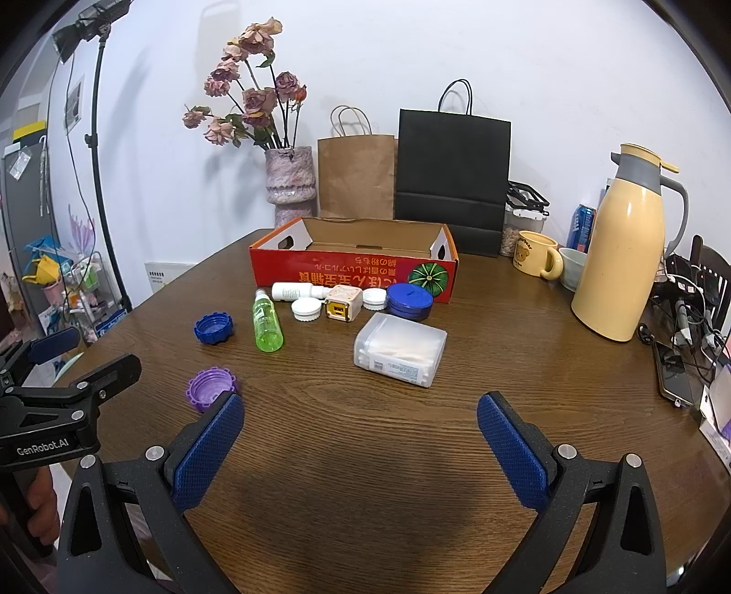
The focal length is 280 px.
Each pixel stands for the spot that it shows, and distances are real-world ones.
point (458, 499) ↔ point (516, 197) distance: 608 mm
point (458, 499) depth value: 168 mm
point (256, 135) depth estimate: 571 mm
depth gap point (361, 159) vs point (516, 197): 82 mm
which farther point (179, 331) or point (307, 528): point (179, 331)
